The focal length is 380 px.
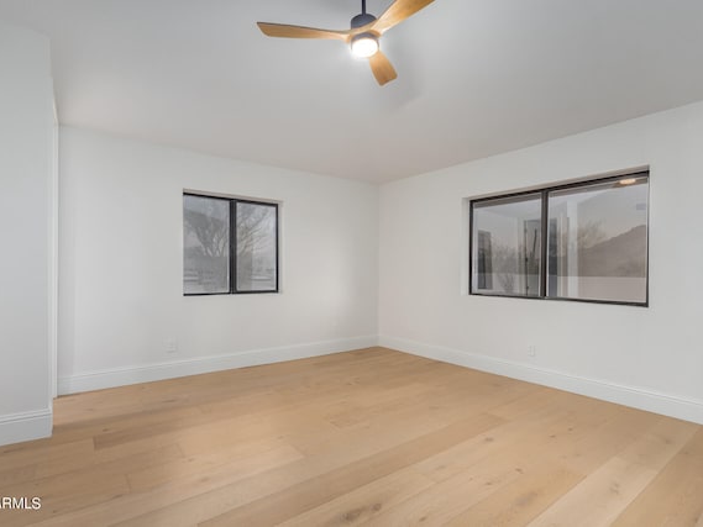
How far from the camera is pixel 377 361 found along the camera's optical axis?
469cm

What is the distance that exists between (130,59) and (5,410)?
2287 mm

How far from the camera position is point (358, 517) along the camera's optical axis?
171 cm

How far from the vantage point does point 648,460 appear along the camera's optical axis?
2.26 meters

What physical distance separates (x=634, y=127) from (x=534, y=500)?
3.02 m

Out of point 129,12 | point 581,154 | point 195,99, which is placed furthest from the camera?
point 581,154

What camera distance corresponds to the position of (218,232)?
4433mm

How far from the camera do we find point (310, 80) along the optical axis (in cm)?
259

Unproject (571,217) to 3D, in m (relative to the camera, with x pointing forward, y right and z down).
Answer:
(3.75, 2.17, -0.45)

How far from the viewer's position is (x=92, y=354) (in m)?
3.52

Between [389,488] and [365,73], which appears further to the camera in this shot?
[365,73]

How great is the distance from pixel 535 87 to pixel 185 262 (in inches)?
146

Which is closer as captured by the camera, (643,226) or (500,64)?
(500,64)

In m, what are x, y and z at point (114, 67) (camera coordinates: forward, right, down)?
(2.45, -1.54, -1.28)

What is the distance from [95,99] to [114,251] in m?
1.42

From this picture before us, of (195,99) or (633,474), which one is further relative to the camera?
(195,99)

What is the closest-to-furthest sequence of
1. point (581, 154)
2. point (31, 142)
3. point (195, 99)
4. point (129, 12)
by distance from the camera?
point (129, 12) < point (31, 142) < point (195, 99) < point (581, 154)

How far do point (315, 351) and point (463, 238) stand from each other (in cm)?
236

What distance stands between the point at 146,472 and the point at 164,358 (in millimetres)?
1992

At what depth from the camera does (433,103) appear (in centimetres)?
292

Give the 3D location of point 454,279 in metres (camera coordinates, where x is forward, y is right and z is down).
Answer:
(4.60, 1.24, 0.19)

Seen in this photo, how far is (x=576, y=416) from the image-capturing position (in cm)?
294

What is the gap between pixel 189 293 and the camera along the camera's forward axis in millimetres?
4190
